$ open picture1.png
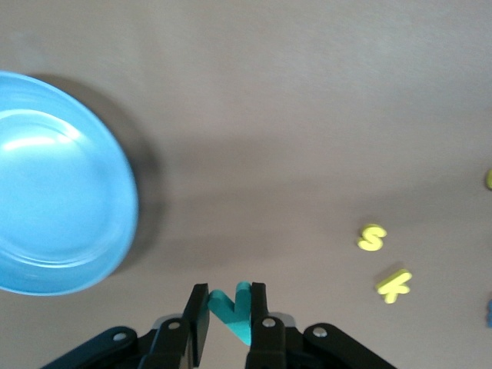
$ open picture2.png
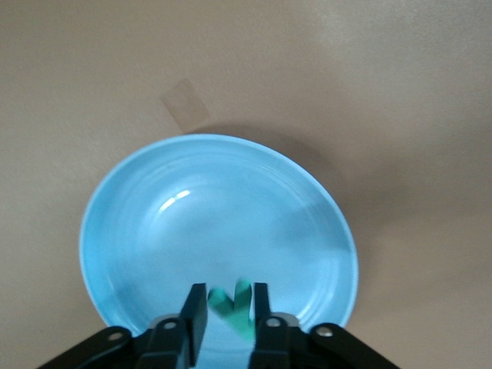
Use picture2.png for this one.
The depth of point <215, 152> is 194 millimeters.
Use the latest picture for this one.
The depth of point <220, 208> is 215 millimeters.
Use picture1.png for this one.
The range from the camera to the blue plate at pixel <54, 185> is 269 millimeters.
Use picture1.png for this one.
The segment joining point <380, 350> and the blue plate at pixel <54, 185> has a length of 368 millimeters.
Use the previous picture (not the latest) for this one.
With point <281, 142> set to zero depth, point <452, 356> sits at 59 millimeters.
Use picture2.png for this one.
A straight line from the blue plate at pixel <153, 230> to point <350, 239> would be 141 millimeters long.
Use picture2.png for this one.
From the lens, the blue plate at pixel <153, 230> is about 225 millimeters away.
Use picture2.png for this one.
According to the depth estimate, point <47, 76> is 208 millimeters from the camera.
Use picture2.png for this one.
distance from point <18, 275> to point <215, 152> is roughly 216 millimeters
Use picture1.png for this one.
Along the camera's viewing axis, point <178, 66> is 242 millimeters out.
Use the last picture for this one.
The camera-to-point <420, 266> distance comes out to 214 millimeters.
